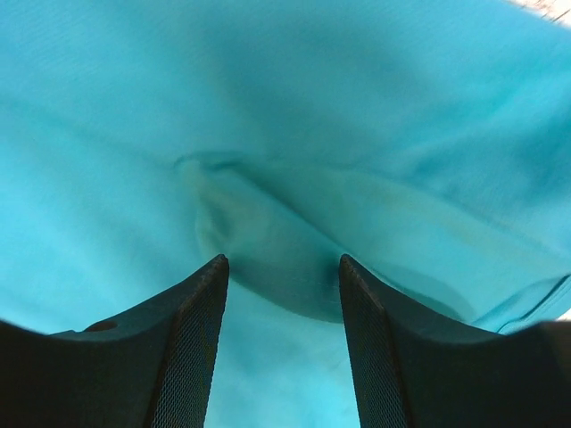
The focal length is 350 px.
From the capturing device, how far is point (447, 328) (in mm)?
72

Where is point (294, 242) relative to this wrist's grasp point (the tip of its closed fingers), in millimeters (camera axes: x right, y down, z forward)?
(5, -9, 4)

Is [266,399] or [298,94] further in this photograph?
[266,399]

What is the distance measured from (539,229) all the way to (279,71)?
0.426ft

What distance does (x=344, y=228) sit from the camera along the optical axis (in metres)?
0.155

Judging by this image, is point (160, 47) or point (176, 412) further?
point (160, 47)

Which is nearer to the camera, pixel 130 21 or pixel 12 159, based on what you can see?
pixel 130 21

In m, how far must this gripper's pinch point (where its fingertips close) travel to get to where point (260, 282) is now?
0.020

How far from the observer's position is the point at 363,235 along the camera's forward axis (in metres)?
0.157

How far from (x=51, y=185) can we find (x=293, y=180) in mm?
112

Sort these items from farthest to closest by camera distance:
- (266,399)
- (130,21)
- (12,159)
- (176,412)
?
(266,399) → (12,159) → (130,21) → (176,412)

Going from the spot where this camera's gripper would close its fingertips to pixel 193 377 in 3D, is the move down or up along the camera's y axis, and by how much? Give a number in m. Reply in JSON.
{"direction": "down", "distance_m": 0.024}

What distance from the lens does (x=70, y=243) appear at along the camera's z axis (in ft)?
0.570

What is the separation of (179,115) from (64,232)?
86 mm

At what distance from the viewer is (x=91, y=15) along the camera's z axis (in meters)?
0.132

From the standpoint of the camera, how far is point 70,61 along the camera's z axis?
14.0 centimetres

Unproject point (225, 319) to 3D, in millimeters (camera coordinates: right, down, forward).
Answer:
(-31, 52, 177)

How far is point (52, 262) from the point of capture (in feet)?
0.590

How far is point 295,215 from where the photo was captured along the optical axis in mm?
150

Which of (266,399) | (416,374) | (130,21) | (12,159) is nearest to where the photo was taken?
(416,374)

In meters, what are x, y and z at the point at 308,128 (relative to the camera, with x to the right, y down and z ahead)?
(0.009, -0.036, 0.142)

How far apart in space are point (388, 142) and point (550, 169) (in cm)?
6.7

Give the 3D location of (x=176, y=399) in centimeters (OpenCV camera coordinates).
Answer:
(-2.5, 4.2, 8.0)

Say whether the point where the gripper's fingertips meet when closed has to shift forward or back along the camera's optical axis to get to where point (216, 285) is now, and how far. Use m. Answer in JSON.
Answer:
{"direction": "back", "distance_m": 0.026}

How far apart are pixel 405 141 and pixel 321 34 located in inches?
2.06

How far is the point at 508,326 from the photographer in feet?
0.565
